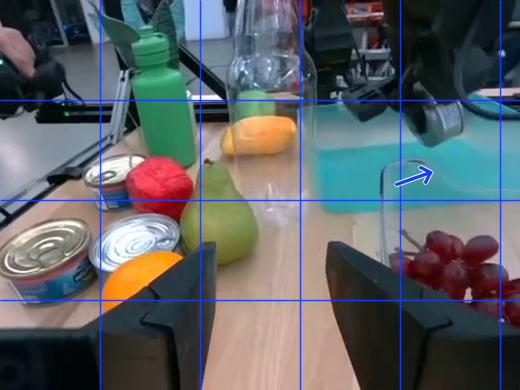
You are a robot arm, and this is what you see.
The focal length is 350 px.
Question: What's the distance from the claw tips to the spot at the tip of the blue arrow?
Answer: 0.324 m

